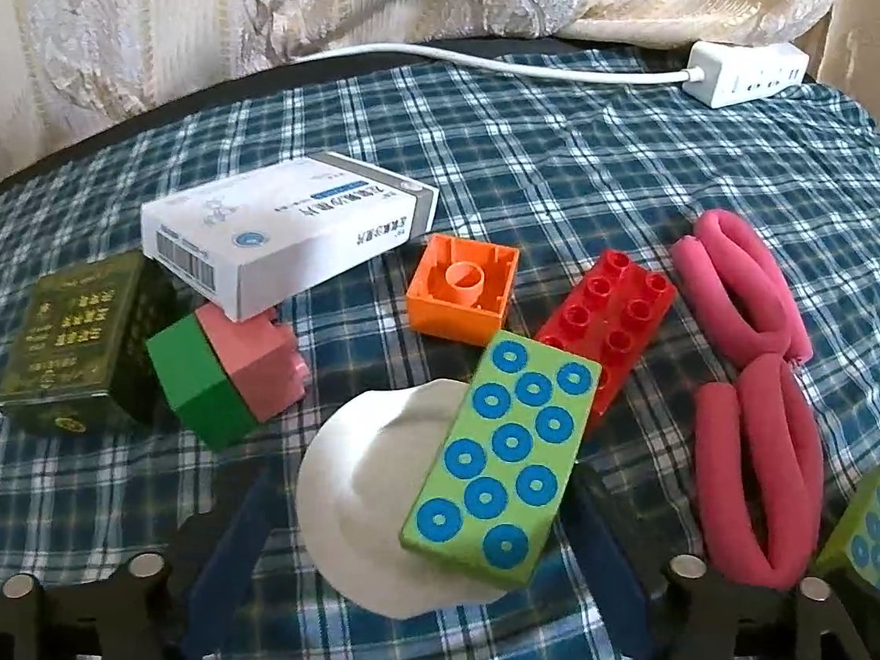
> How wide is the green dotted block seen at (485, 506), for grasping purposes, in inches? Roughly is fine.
Looks like 1 in.
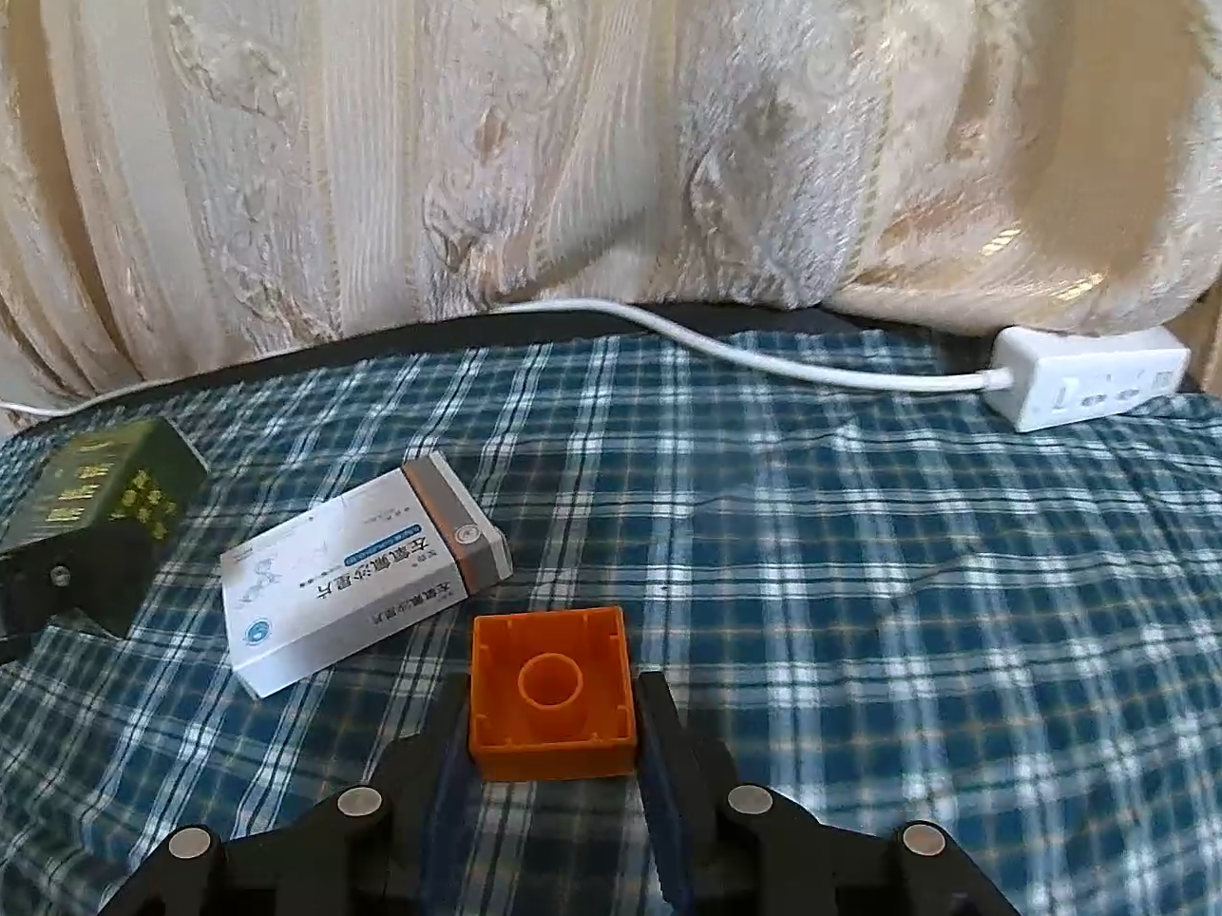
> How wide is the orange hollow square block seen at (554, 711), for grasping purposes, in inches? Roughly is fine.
Looks like 1 in.
